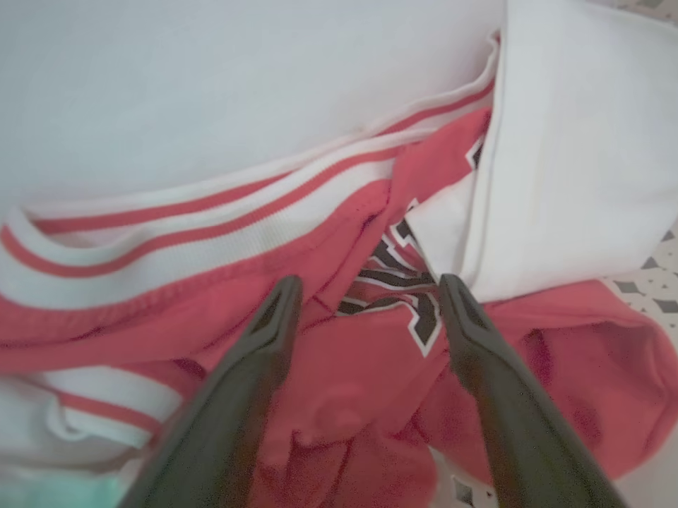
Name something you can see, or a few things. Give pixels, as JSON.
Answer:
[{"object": "flat white liner sheet", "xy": [142, 78]}]

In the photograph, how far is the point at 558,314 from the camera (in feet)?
0.36

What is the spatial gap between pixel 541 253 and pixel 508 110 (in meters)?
0.05

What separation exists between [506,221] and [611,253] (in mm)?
45

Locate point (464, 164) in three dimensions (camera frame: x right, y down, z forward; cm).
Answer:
(4.3, -3.1, 11.4)

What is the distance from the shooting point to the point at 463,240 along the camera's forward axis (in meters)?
0.11

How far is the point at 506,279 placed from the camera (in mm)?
110

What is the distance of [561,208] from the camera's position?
11.1 centimetres

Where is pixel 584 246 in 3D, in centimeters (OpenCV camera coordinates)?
(8.5, -0.2, 11.1)

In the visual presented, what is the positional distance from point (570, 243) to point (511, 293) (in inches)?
1.08

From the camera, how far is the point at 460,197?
11.2cm

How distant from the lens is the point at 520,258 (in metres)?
0.11

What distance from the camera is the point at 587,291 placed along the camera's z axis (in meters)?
0.11

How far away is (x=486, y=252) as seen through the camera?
108 mm
